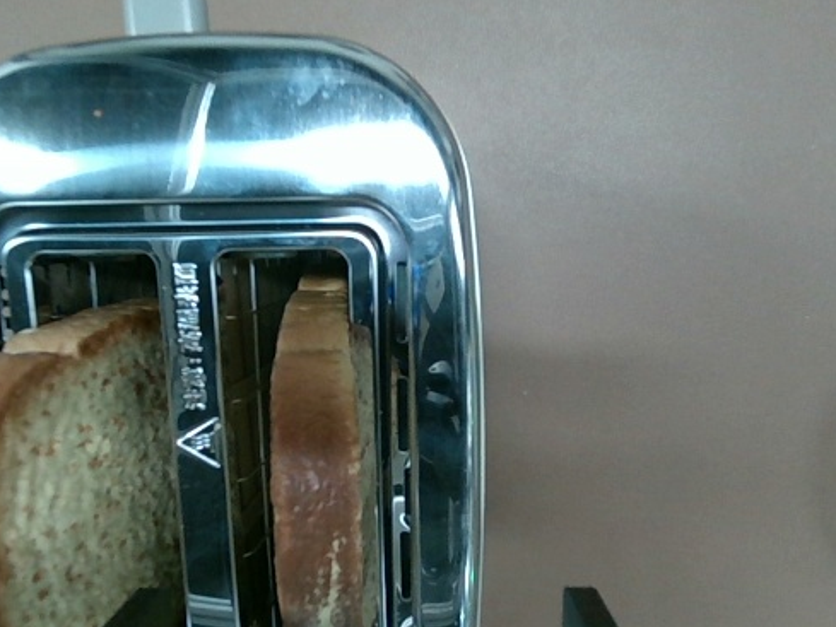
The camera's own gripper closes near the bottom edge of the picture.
### Ignoring left-right and up-down, how far ahead of the fingers along the tool axis is the toaster?
14 mm

### pointing at the bread slice located at 41,496: required horizontal and vertical move
Left 79 mm, up 27 mm

### Distance of the bread slice located at 41,496 from the lens?
160 mm

### which direction should the robot hand go, and how much, to face the toaster straight on
Left 50 mm, up 109 mm

